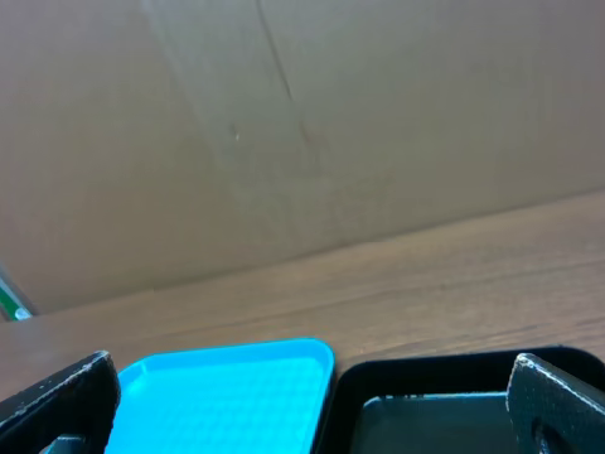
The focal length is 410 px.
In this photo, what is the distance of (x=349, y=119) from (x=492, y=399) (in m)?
0.401

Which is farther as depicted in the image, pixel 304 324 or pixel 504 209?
pixel 504 209

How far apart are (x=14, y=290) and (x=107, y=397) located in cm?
101.3

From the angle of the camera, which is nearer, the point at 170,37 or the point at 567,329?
the point at 567,329

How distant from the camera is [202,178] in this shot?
0.672 metres

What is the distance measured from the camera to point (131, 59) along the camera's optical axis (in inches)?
23.92

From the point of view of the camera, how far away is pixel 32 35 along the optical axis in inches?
24.68

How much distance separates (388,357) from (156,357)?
0.983 feet

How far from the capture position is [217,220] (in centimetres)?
70.1

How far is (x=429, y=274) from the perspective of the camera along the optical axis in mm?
505

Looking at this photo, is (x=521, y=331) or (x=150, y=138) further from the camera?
(x=150, y=138)

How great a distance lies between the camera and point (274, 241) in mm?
696

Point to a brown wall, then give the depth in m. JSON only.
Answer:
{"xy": [328, 115], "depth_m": 0.582}

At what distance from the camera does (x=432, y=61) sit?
0.522 metres

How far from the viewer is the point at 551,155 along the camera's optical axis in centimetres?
54.0

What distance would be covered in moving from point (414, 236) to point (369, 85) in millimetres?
229

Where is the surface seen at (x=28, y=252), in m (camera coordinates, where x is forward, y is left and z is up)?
(0.845, 0.563, -0.053)

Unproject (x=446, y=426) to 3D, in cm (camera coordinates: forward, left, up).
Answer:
(29.7, -10.6, -14.7)
